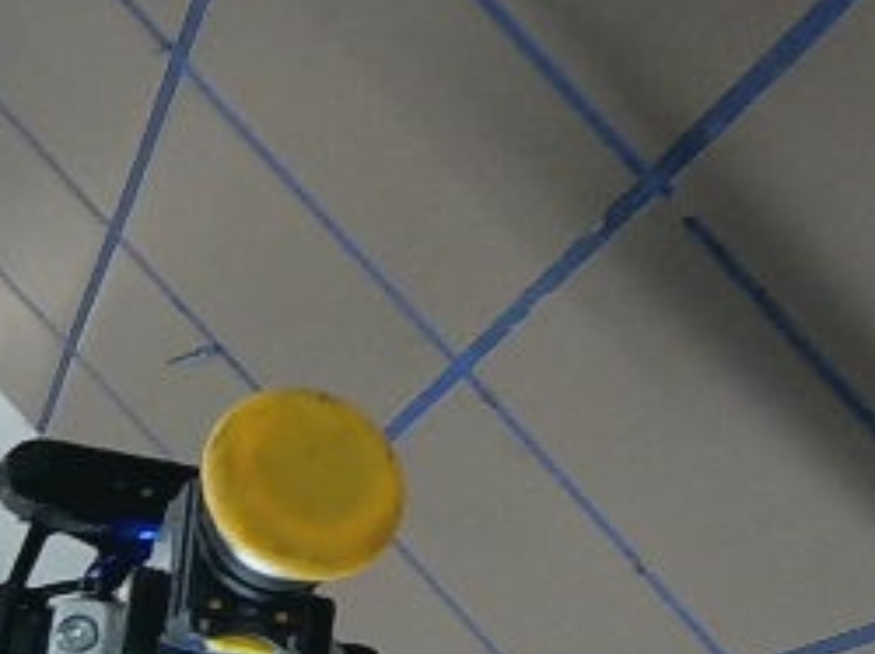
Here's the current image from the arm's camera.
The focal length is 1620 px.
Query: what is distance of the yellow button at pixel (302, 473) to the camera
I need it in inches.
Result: roughly 12 in
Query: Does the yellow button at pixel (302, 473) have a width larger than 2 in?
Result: no
